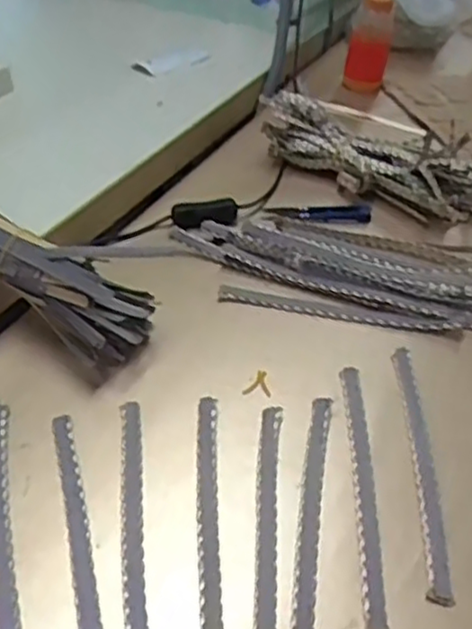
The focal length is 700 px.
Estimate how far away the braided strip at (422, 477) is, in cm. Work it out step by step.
Edges: (403, 347), (440, 604)
Real size ≈ 16.7 cm
Size in pixels = √((440 - 403)² + (604 - 347)²) = 260 px
Distance = focal length · real size / size in pixels = 700 · 16.7 / 260 = 45.0 cm
